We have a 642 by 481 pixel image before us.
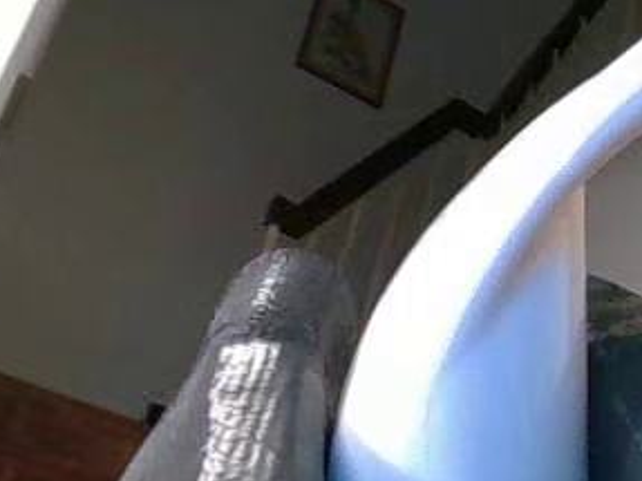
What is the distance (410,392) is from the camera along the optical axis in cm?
6.3

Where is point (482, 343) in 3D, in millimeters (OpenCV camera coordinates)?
(11, 7, 64)

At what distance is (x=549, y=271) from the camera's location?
67mm

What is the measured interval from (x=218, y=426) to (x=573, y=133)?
0.032 m

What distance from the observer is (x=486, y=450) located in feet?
0.207

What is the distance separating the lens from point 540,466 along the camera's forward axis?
2.54 inches

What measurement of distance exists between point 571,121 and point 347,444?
0.028 m

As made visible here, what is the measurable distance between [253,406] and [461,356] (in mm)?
15

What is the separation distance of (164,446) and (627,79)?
0.041 meters

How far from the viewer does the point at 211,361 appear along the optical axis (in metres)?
0.069

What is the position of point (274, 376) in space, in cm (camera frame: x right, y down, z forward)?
(-0.4, 1.0, 6.6)

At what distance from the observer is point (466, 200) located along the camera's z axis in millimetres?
69

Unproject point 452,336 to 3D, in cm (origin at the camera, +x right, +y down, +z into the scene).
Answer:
(0.9, 0.7, 6.3)

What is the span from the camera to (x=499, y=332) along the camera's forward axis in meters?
0.064

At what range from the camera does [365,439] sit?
0.064 m

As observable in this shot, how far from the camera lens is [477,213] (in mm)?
67
